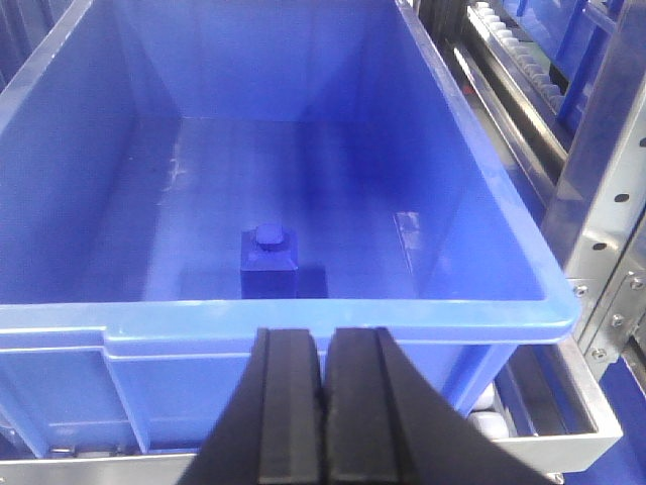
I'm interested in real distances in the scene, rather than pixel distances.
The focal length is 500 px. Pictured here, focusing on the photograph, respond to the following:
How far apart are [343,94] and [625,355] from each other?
0.426 meters

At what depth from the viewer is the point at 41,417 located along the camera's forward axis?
11.51 inches

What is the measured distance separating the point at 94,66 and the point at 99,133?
0.062m

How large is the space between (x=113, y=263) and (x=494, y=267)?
32.6 cm

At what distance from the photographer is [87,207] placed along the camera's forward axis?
451 millimetres

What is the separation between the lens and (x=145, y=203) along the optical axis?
51.7 cm

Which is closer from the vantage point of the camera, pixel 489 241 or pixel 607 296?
pixel 489 241

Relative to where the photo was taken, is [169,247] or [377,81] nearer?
[169,247]

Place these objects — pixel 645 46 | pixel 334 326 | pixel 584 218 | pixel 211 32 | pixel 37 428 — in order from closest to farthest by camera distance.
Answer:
pixel 334 326, pixel 37 428, pixel 645 46, pixel 584 218, pixel 211 32

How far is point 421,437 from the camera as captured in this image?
0.074 m

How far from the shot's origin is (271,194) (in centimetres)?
54.5

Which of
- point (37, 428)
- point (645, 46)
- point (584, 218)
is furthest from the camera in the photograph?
point (584, 218)

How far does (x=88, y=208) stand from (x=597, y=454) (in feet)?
1.536

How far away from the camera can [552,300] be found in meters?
0.261

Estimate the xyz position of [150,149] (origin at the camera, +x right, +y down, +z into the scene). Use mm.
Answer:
(-203, -91, 587)

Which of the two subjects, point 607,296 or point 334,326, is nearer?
point 334,326

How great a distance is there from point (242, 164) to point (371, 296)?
235mm

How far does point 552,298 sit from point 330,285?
0.223 metres

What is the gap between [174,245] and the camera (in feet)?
1.561

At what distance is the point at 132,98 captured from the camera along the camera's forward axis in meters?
0.584

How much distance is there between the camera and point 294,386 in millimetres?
90

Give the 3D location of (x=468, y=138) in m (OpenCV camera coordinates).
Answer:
(0.107, -0.064, 0.368)

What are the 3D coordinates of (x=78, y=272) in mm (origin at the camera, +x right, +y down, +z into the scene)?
(-208, 39, 426)
